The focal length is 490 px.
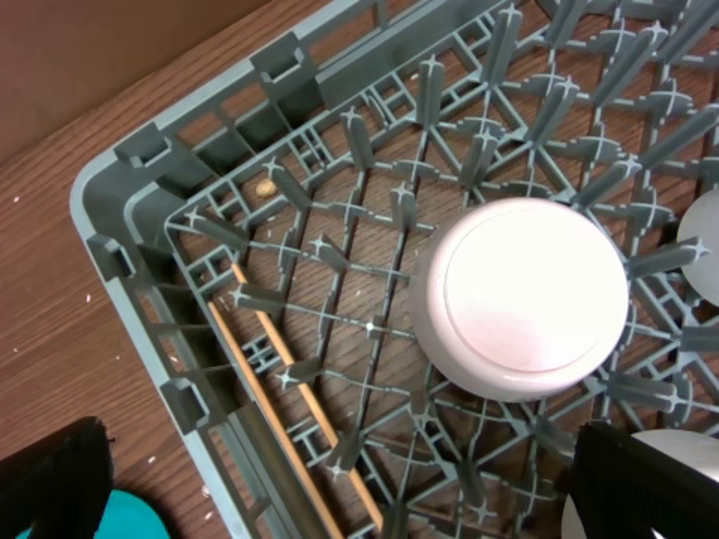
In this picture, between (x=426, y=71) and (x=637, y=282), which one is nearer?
(x=426, y=71)

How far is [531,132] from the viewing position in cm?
32.4

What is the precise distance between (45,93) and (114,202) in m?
0.140

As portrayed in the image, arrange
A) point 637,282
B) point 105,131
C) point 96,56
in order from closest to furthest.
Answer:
point 637,282 < point 96,56 < point 105,131

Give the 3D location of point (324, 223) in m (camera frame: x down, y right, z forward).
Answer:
(-0.033, -0.026, 0.355)

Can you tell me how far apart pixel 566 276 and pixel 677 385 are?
0.133m

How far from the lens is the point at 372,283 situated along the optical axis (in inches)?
13.56

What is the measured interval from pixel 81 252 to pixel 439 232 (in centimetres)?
28.9

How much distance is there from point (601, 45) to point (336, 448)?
0.320 meters

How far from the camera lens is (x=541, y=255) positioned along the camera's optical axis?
24.5 centimetres

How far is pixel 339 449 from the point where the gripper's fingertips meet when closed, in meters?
0.206

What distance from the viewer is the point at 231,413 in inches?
11.37

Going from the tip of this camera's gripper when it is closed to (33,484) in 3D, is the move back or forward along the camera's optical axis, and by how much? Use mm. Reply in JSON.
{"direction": "back", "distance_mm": 25}

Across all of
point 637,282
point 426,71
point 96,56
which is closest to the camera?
point 426,71

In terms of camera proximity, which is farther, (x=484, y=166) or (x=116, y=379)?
(x=116, y=379)

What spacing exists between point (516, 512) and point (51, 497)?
29.6 cm

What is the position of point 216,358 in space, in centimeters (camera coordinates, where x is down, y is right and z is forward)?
(6.1, -9.9, 33.2)

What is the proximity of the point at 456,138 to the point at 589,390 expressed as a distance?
0.189 m

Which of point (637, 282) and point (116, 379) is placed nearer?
point (637, 282)

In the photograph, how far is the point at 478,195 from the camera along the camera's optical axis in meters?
0.335

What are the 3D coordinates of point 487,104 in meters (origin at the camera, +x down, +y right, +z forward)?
(-0.116, 0.089, 0.344)

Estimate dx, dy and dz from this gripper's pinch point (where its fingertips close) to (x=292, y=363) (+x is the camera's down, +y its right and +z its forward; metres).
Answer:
(0.026, -0.039, 0.219)

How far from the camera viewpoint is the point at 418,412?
1.030ft

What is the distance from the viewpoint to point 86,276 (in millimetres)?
377

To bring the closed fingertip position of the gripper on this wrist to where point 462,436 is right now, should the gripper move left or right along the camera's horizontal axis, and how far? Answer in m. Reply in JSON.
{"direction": "right", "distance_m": 0.070}

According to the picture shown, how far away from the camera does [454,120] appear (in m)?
0.351

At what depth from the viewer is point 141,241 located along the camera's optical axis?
31.6 cm
